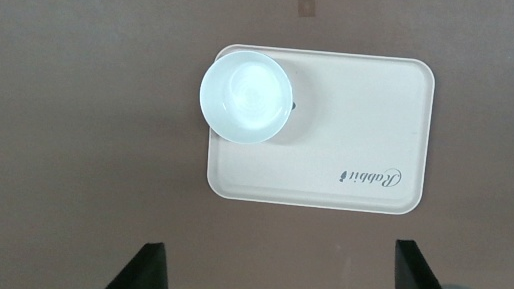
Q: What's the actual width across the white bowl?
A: 11.7 cm
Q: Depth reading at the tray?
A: 54.9 cm
